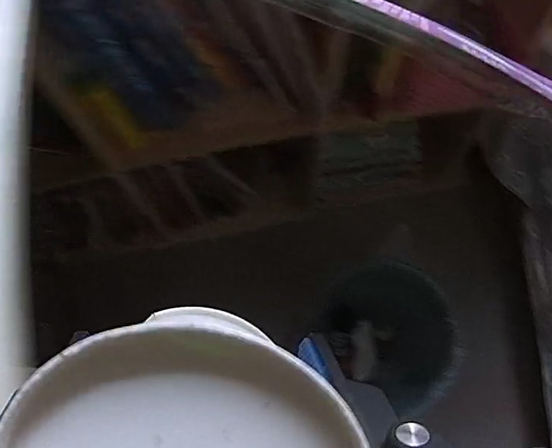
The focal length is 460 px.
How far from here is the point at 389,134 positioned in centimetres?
76.6

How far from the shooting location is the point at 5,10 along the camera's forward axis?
22.4cm

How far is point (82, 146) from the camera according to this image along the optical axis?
1.893ft

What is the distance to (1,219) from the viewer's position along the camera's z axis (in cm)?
18.2

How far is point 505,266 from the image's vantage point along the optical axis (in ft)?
3.090

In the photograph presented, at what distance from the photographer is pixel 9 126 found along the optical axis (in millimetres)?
199

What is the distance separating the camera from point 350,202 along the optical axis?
0.954 meters

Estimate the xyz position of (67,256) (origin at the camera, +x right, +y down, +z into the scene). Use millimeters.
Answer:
(-434, 66, 896)

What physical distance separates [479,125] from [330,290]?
14.97 inches

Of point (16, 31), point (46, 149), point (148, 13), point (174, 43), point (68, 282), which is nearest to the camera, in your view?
point (16, 31)

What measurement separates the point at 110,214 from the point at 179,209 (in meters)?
0.128

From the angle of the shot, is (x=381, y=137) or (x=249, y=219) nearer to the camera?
(x=381, y=137)

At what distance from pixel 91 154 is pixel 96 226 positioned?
0.893 feet

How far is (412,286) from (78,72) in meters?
0.549

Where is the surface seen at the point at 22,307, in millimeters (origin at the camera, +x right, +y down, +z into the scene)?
(-110, 36, 178)

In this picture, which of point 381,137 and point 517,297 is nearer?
point 381,137

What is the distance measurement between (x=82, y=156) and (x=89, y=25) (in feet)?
0.750

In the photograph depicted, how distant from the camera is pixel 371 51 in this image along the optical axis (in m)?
0.516

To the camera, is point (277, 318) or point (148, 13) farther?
point (277, 318)

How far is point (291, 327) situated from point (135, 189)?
0.419 metres

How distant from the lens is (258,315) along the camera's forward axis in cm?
90.6

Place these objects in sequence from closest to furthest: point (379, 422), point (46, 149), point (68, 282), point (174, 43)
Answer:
point (379, 422)
point (174, 43)
point (46, 149)
point (68, 282)

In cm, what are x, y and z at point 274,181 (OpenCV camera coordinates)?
(-0.2, -9.0, 97.2)
